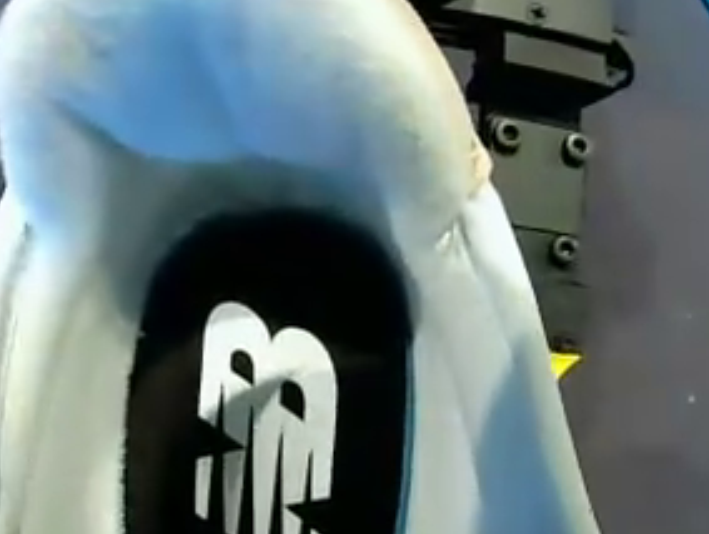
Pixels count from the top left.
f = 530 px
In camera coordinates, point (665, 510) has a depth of 13.1 cm.
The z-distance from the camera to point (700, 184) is 17.7 cm.
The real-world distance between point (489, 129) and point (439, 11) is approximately 2.4 cm.
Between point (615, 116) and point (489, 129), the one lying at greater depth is point (615, 116).
